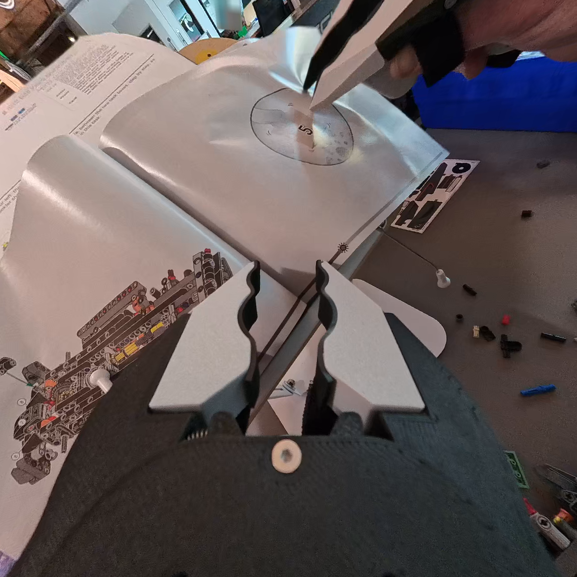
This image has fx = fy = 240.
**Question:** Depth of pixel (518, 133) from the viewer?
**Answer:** About 36.1 centimetres.

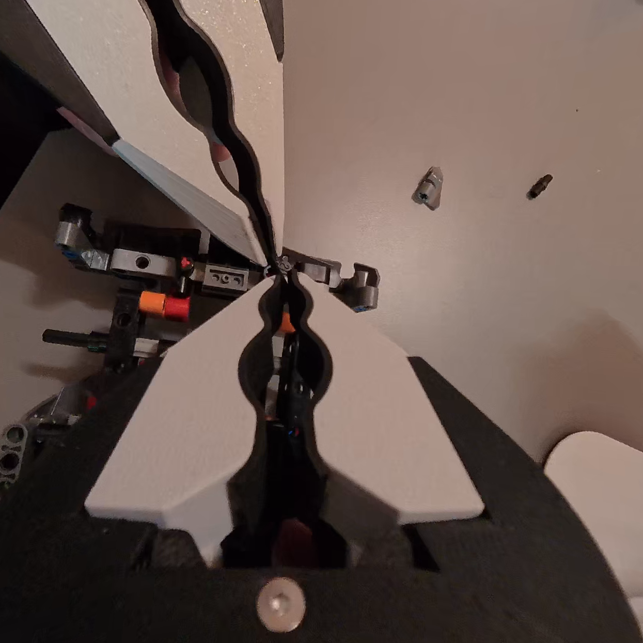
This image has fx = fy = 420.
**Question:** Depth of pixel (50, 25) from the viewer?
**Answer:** About 9.8 centimetres.

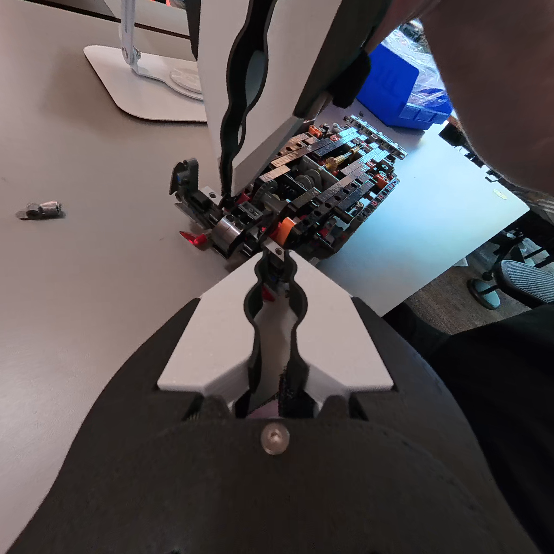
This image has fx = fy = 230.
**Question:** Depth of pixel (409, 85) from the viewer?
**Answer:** About 46.6 centimetres.

